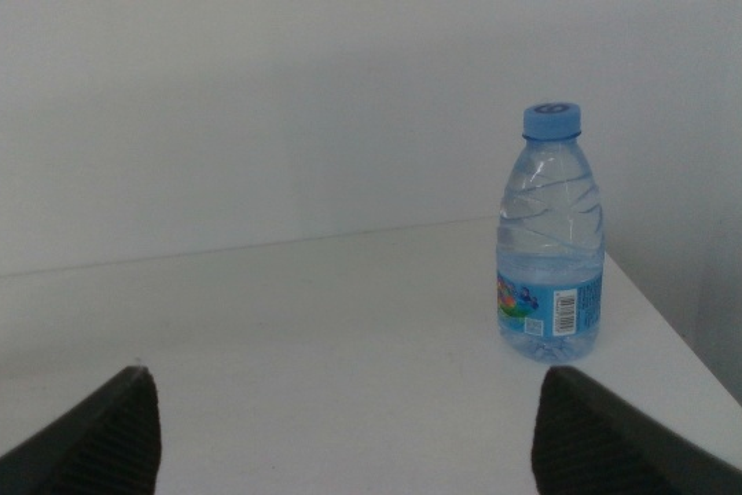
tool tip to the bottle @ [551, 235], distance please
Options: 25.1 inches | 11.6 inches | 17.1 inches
11.6 inches
